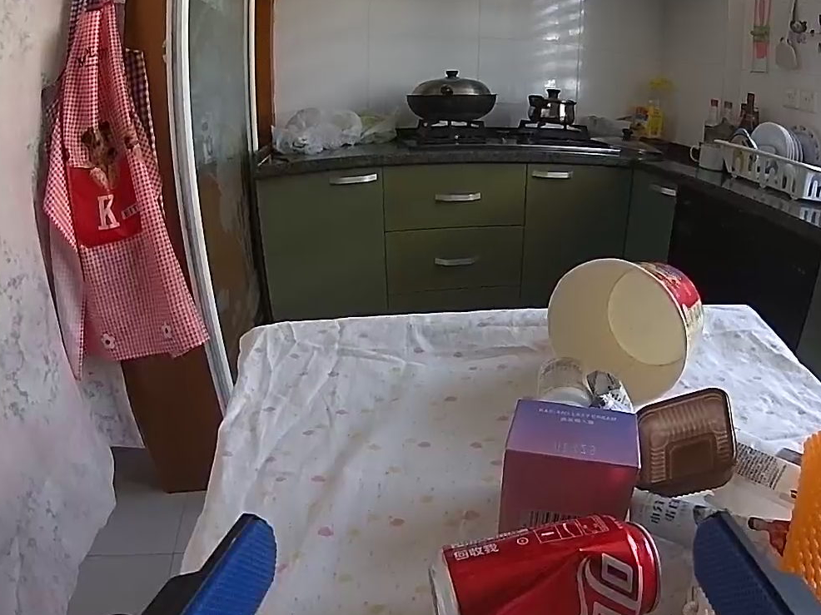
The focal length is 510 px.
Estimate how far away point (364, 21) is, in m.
1.627
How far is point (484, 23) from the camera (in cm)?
173.5
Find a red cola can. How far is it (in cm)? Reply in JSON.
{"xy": [539, 592], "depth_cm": 22.7}
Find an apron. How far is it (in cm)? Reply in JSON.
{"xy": [117, 284], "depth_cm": 85.2}
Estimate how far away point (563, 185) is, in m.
1.642
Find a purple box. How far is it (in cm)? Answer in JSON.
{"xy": [571, 461], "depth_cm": 28.1}
